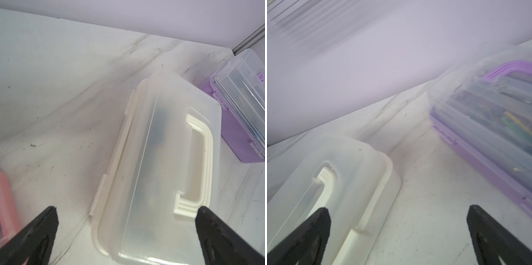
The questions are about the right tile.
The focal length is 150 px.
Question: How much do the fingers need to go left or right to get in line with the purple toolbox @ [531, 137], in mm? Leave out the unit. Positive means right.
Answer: +135

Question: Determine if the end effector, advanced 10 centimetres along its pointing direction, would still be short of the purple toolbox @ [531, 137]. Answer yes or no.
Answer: No

